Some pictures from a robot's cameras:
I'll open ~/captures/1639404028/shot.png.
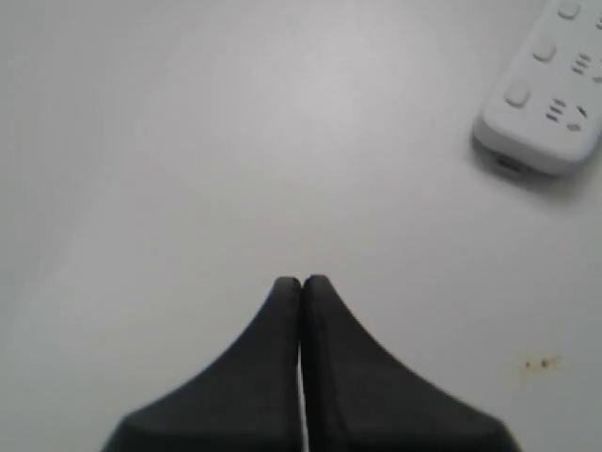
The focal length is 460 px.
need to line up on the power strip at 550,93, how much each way 16.1cm right / 3.3cm up
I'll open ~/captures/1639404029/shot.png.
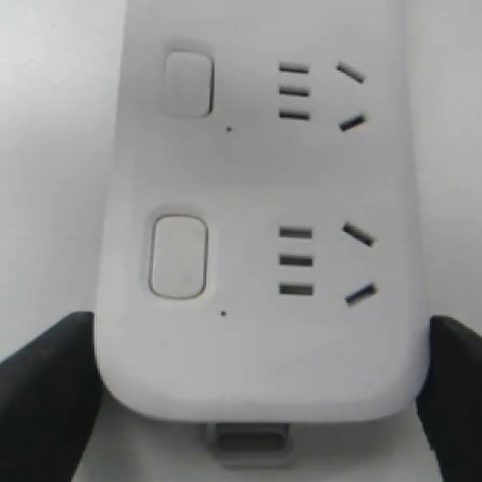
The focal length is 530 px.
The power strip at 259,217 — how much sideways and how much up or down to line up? 0.1cm left / 3.8cm up
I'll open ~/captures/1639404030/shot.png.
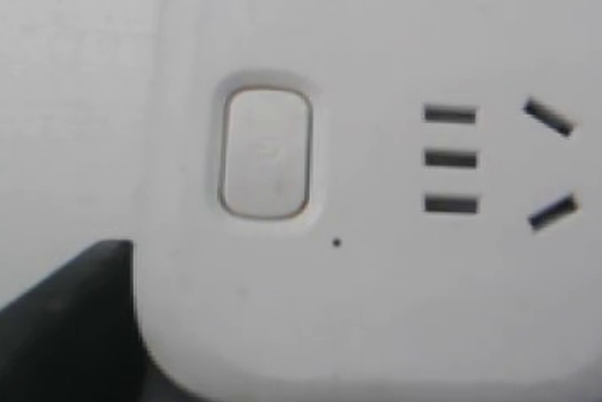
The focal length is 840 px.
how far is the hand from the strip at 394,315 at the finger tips 2.6cm
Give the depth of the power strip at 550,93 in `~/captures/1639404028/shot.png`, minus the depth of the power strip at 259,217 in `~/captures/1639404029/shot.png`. 19.7cm
